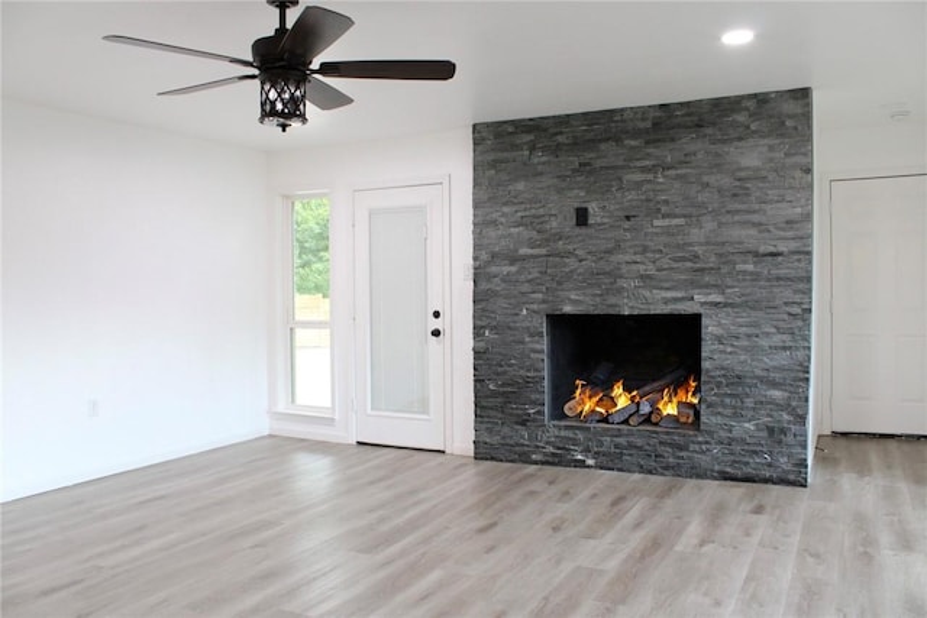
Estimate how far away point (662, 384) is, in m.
5.348
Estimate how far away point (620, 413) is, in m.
5.156
